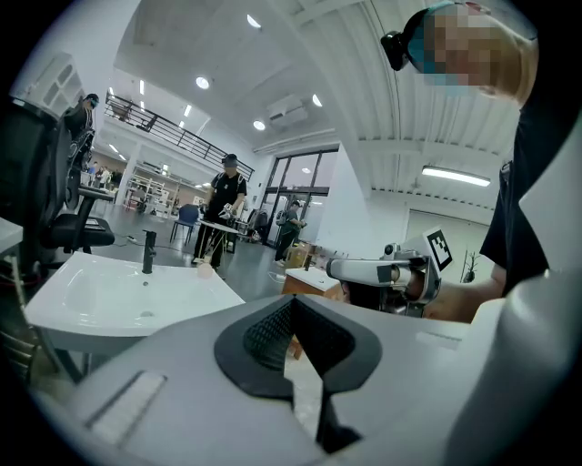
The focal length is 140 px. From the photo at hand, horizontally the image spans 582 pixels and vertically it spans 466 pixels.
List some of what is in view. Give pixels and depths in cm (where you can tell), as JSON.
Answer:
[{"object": "faucet", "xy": [148, 251]}, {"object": "bottle", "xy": [206, 269], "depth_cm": 60.7}]

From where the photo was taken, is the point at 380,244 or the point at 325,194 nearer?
the point at 380,244

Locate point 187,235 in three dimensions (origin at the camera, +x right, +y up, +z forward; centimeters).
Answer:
(-213.3, -12.8, 240.3)

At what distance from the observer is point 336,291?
126.9 cm

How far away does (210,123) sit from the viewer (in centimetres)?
476.7

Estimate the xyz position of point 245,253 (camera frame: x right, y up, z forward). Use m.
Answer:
(-1.221, -0.632, 3.402)

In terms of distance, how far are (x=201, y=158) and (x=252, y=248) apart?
429.0 centimetres

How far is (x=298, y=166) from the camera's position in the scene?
223.22 inches

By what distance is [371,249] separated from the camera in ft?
10.530

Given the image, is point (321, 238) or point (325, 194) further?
point (325, 194)

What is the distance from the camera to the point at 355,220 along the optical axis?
359.0 centimetres

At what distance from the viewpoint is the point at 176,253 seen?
1787 mm

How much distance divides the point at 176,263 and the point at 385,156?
3.729m

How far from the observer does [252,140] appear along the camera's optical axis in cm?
622.9

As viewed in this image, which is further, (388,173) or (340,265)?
(388,173)

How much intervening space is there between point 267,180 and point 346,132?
17.221ft

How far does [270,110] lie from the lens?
4.207m

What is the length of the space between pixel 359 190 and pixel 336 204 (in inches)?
30.51
